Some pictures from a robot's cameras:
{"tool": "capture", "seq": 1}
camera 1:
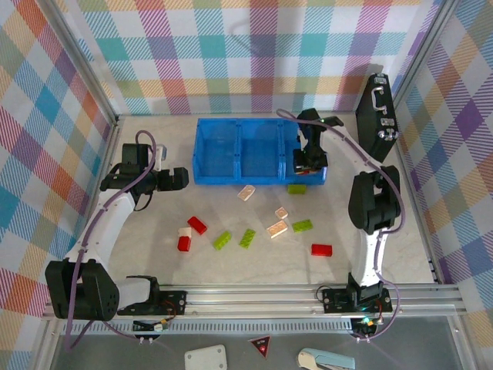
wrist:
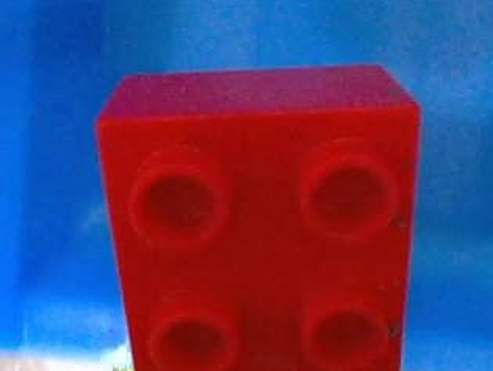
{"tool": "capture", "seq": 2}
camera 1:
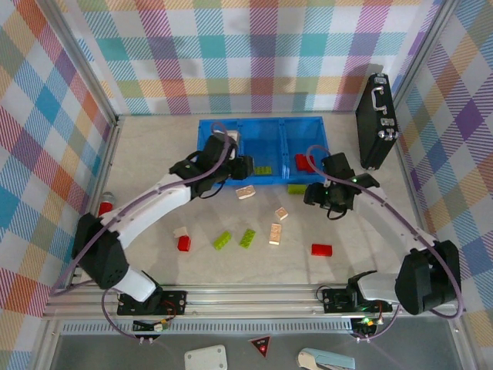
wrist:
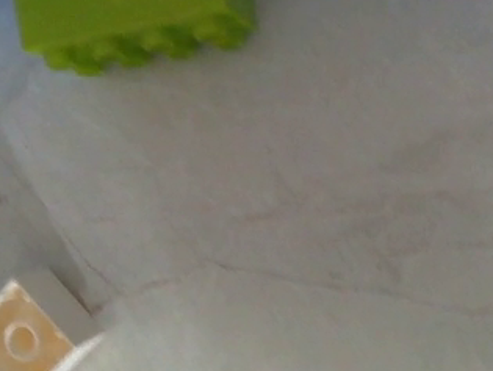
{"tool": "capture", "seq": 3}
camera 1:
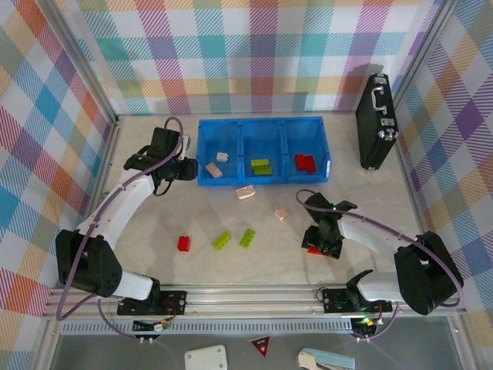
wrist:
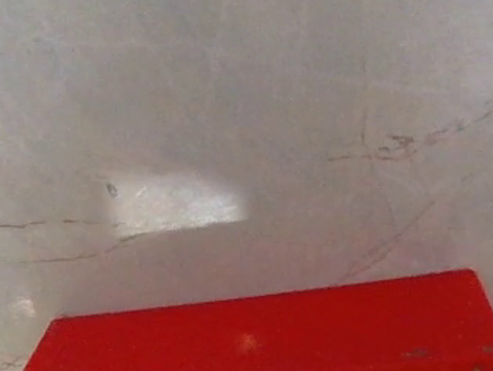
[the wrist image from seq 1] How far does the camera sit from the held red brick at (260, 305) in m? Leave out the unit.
0.070
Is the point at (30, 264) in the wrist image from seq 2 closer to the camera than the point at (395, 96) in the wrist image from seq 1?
no
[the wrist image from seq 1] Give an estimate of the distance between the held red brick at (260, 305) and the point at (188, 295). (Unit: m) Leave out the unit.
0.008
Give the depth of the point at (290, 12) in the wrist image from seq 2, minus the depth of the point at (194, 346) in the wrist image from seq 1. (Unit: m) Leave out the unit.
0.123
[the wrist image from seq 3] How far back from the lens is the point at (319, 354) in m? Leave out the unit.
0.075
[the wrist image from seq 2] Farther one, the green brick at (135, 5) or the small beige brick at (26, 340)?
small beige brick
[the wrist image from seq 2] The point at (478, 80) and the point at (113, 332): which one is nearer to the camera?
point at (478, 80)
